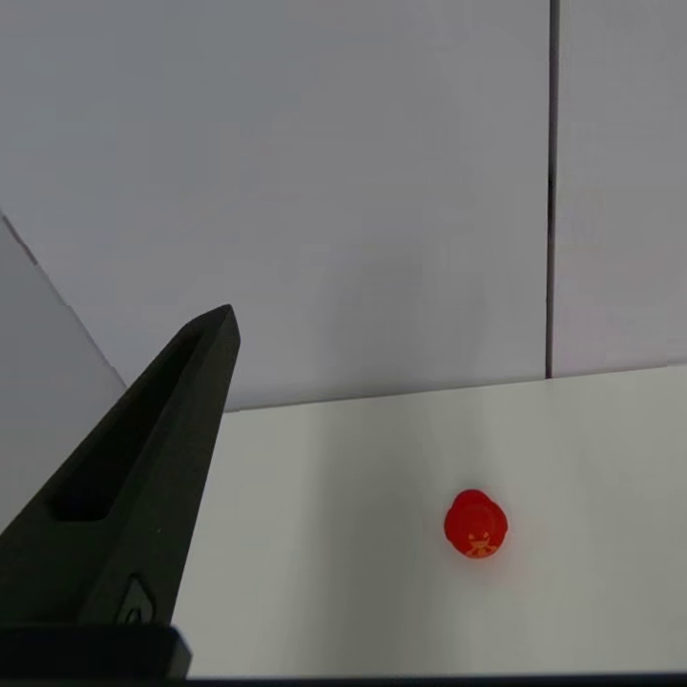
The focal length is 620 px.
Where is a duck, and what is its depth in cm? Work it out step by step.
Location: (476, 523)
Endpoints: (452, 503), (498, 549)
Size in pixels = √((498 − 452)² + (549 − 503)²) = 65 px
Physical size ≈ 4.7 cm
Depth = focal length × physical size / size in pixels = 620 × 4.7 / 65 = 44.8 cm
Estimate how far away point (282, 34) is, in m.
0.360
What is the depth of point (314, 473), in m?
0.538
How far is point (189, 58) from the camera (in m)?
0.367
